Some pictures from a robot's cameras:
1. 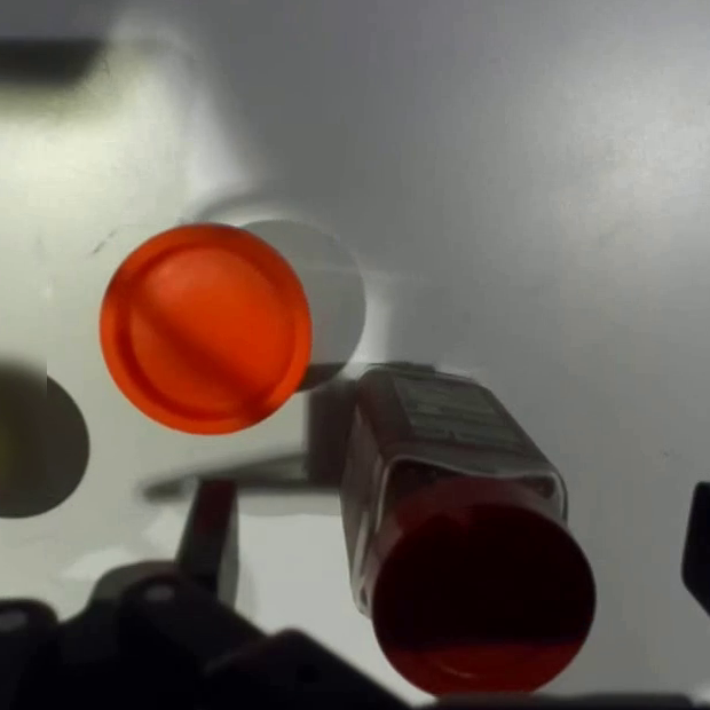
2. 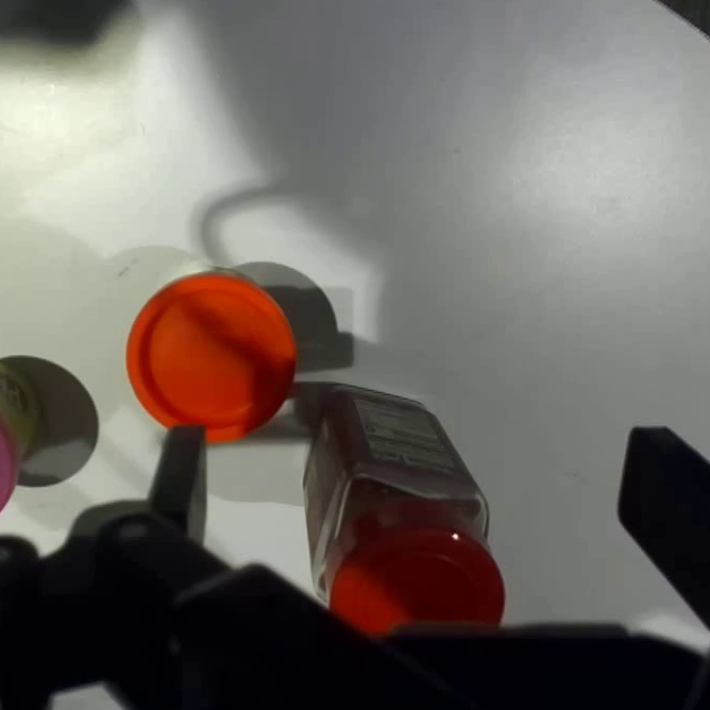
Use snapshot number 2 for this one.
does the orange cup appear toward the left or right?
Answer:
left
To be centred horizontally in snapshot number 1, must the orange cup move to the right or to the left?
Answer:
right
